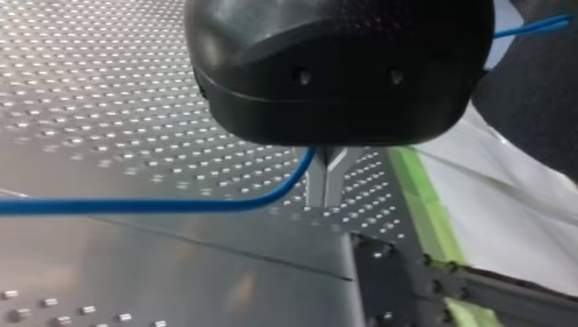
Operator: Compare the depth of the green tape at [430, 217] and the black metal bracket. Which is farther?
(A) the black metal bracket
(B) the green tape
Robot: (B) the green tape
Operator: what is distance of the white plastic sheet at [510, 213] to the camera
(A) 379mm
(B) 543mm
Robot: (B) 543mm
